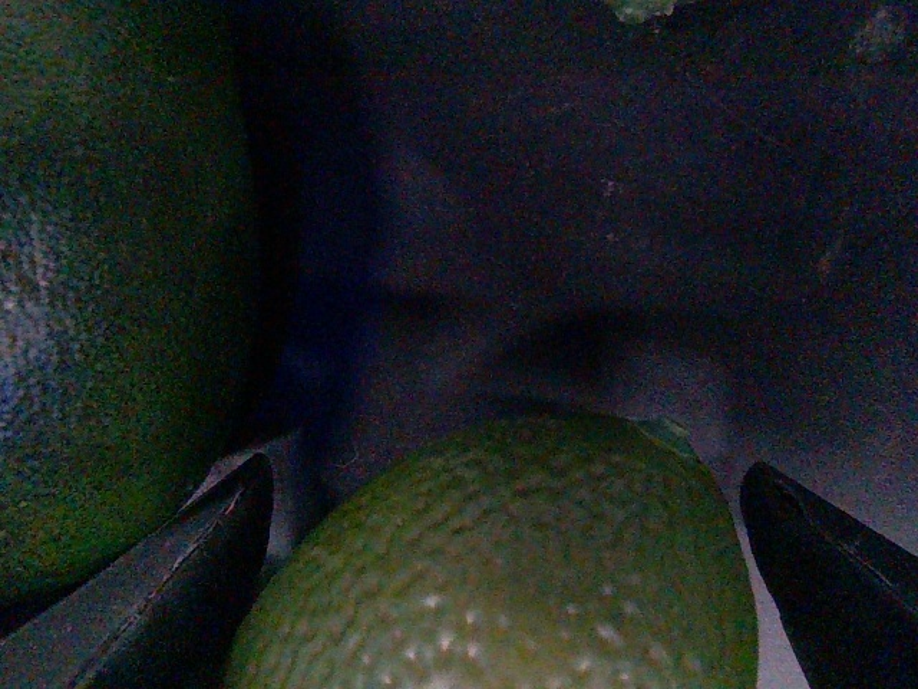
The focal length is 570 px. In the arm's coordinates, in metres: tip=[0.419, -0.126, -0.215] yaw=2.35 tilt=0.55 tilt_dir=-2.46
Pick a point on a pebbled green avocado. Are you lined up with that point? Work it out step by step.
Pebbled green avocado: at (502, 560)
Where the gripper would land: (504, 479)
Offset right in the image ≈ -0.006 m
Offset up in the image ≈ -0.001 m
Image right, in the arm's axes = (cos(yaw), sin(yaw)) = (cos(2.35), sin(2.35)) = (-0.703, 0.711)
Image up, in the arm's axes = (-sin(yaw), cos(yaw)) = (-0.711, -0.703)
Move = offset right × image right + offset up × image up = -0.006 × (-0.703, 0.711) + (-0.001) × (-0.711, -0.703) = (0.005, -0.004) m
Target = tip + move = (0.419, -0.126) + (0.005, -0.004) = (0.424, -0.130) m
Distance to move = √(0.005² + (-0.004)²) = 0.006 m
Lined up (within 0.02 m)? 0.006 < 0.02, so yes
